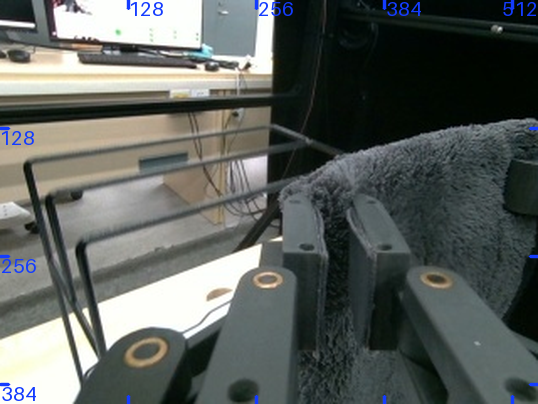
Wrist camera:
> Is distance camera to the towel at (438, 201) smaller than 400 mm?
yes
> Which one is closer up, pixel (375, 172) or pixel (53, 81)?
pixel (375, 172)
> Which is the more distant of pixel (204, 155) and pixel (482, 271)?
pixel (204, 155)
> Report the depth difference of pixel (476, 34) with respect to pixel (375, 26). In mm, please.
around -310 mm
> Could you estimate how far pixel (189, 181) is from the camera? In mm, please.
around 1915 mm
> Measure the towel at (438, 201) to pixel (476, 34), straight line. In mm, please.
around 1081 mm
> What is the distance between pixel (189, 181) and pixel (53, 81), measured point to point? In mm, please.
around 832 mm
